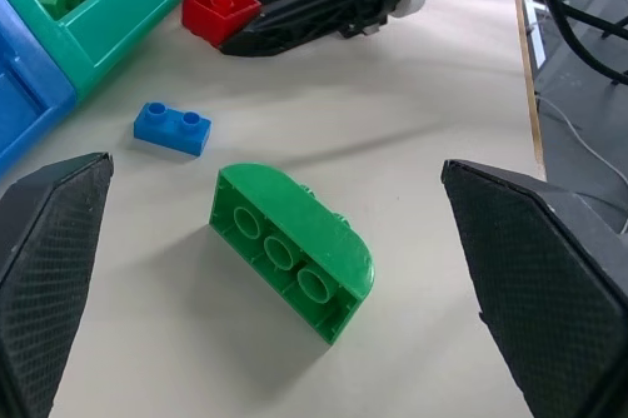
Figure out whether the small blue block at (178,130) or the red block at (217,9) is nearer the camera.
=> small blue block
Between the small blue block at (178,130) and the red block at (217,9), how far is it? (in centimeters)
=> 9
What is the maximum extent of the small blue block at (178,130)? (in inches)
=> 1
